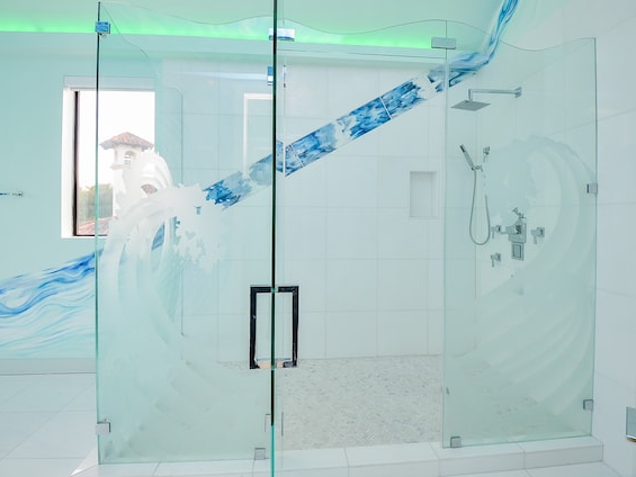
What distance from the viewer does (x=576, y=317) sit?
6.14 ft

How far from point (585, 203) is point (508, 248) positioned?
38 cm

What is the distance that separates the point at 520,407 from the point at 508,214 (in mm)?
883

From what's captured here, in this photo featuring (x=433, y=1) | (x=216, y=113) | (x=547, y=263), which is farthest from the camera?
(x=433, y=1)

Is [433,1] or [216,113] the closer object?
[216,113]

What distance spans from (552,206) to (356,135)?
140 cm

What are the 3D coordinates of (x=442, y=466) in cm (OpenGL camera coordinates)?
(51, -94, -170)

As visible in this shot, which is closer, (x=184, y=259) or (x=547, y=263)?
(x=184, y=259)

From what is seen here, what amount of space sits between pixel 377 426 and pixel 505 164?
138 centimetres

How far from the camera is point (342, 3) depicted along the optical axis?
104 inches

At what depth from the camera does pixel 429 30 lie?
205cm

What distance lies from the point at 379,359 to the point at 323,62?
2.12 metres

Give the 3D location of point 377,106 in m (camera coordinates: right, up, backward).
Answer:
(0.42, 0.93, -2.90)

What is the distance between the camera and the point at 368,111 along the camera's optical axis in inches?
114

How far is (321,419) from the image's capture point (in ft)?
6.79

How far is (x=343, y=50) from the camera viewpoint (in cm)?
275

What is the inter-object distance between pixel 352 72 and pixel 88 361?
272 centimetres

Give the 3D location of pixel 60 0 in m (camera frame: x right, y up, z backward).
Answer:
(-1.60, 1.48, -2.53)

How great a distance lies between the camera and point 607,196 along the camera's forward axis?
176cm

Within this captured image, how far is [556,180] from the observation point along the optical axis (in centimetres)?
190

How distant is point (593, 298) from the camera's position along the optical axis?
72.8 inches

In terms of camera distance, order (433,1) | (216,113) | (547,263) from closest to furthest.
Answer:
(216,113) < (547,263) < (433,1)
